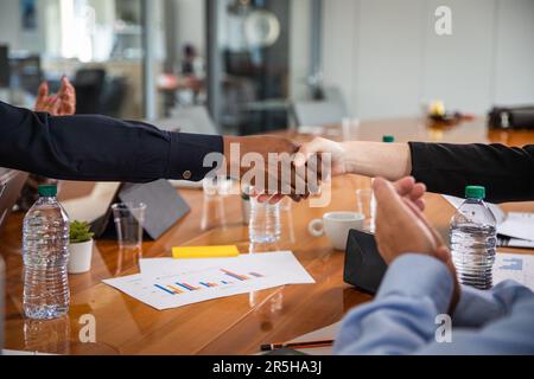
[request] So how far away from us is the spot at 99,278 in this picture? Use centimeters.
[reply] 167.9 centimeters
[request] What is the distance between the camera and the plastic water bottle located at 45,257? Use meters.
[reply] 1.628 meters
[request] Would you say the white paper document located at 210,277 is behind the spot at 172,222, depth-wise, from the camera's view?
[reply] no
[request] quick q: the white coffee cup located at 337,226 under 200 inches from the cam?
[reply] yes
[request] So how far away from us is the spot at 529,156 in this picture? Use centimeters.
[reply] 177.0 centimeters
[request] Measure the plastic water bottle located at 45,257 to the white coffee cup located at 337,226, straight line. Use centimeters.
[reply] 51.4 centimeters
